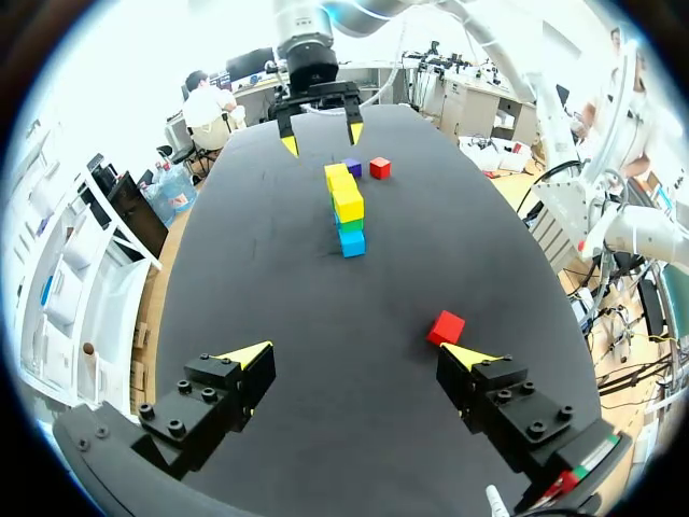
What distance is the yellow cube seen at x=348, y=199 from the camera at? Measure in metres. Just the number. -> 0.260
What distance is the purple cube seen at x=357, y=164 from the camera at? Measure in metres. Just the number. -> 0.410
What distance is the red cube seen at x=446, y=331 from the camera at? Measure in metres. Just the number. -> 0.227
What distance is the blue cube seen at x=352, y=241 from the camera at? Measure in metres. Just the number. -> 0.301
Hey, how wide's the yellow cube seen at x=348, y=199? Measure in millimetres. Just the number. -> 34
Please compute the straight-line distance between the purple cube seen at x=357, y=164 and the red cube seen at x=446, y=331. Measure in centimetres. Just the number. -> 33.6
